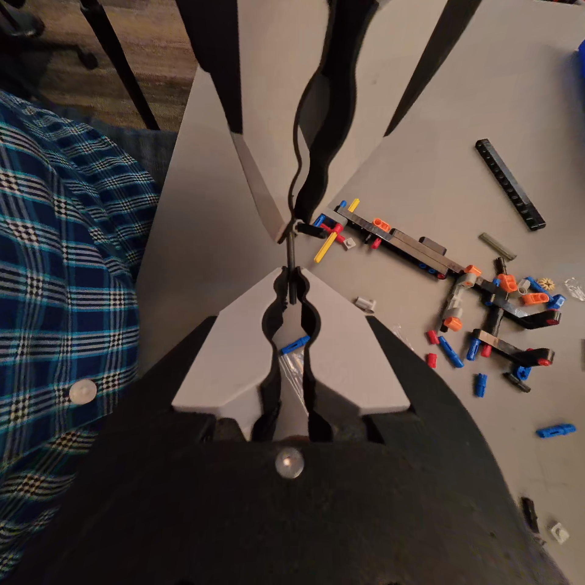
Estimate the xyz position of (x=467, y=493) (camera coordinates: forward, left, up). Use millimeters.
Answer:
(48, -34, -40)

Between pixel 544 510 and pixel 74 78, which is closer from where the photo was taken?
pixel 544 510

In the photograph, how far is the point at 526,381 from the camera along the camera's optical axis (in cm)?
17.6

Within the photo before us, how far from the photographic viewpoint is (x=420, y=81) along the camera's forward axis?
8.9 centimetres

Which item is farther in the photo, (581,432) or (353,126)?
(581,432)

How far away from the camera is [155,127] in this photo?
0.642 m

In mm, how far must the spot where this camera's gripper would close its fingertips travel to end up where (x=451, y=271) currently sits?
132

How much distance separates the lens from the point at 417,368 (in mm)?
74

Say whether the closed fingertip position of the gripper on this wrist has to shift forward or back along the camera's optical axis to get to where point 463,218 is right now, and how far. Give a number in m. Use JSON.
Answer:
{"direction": "forward", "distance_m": 0.065}

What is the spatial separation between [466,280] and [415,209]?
0.251ft

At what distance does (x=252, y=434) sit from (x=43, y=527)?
105mm

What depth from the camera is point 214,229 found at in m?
0.199

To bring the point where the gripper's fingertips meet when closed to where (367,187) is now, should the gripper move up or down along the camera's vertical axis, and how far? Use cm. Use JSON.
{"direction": "up", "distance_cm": 8.0}

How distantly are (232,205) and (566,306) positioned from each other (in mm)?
283

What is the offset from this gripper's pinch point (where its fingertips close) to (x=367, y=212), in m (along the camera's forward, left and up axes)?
(0.061, -0.065, 0.055)

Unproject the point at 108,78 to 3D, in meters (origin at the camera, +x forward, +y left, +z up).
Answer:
(1.211, 0.906, 1.058)

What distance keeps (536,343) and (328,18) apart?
0.784ft

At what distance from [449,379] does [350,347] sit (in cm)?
13.8

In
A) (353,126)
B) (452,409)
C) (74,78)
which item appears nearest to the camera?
(452,409)

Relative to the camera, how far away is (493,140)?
0.816 feet

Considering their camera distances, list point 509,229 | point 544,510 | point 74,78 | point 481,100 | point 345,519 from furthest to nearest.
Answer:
1. point 74,78
2. point 481,100
3. point 509,229
4. point 544,510
5. point 345,519

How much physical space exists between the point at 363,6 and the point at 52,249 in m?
0.134

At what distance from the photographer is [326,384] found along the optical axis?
2.72 inches

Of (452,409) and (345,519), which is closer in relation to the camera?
(345,519)

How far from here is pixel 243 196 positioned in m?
0.211

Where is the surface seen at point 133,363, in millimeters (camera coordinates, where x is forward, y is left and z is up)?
(133, 86, -38)

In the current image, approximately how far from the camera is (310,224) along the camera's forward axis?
127mm
